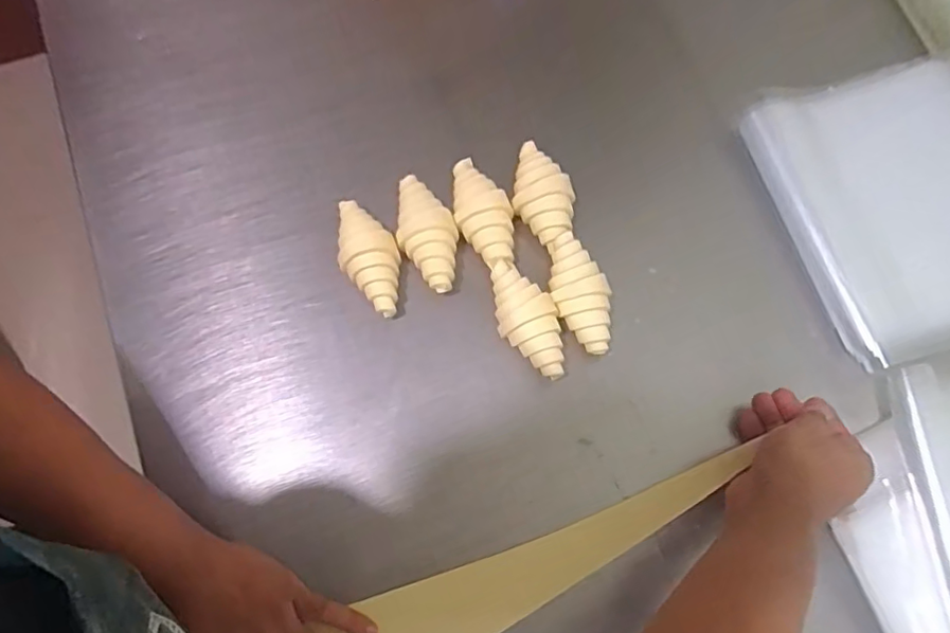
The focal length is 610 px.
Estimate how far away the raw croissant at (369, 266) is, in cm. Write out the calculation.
Edges: (342, 201), (393, 317)
Real span: about 10.4 cm
Apparent span = sqrt((393 - 342)^2 + (317 - 201)^2) = 127 px
Distance = focal length * real span / apparent span = 610 * 10.4 / 127 = 50.0 cm
